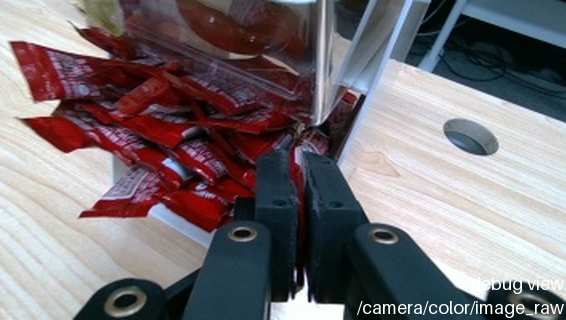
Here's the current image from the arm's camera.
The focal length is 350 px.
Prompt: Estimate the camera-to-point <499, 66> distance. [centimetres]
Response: About 179.6 cm.

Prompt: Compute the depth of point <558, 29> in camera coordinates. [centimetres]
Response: About 146.5 cm.

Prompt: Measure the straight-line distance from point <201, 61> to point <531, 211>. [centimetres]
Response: About 28.4 cm.

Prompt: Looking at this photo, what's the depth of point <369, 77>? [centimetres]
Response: About 13.4 cm.

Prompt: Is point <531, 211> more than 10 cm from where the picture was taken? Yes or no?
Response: Yes.

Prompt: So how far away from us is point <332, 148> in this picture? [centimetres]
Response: About 15.3 cm.

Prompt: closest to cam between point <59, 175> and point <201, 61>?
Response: Point <201, 61>.

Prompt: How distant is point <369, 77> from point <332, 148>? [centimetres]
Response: About 3.4 cm.

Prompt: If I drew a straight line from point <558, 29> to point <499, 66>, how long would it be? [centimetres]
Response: About 33.7 cm.

